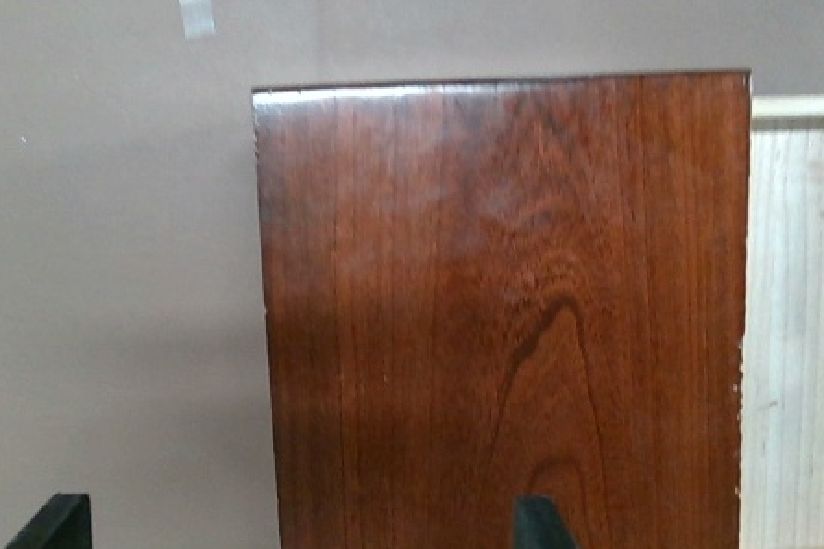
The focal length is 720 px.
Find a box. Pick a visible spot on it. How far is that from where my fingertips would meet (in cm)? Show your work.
Where the fingertips would meet: pixel (304, 521), depth ≈ 16.4 cm
Box: pixel (499, 355), depth ≈ 37.9 cm
Forward = object depth − fingertip depth = 37.9 − 16.4 = 21.5 cm
Right of the fingertips ≈ 9.0 cm
Down from the fingertips ≈ -0.6 cm
Straight-line distance = √(forward² + right² + down²) = √(21.5² + 9.0² + (-0.6)²) = 23.3 cm
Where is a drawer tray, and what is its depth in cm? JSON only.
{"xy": [806, 335], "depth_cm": 48.1}
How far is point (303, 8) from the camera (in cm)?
55.4
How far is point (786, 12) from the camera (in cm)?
56.9
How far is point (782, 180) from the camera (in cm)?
46.7
